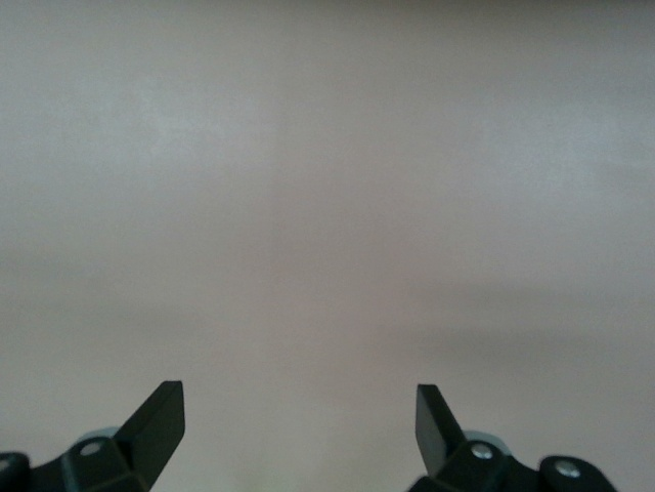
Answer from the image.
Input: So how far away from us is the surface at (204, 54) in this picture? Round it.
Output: About 0.55 metres.
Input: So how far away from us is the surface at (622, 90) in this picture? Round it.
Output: About 0.55 metres.
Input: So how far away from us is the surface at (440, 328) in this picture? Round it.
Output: About 0.61 metres.
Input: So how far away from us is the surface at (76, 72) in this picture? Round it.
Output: About 0.56 metres.
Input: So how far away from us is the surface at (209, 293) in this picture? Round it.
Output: About 0.61 metres.
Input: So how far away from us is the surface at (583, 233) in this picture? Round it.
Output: About 0.58 metres.
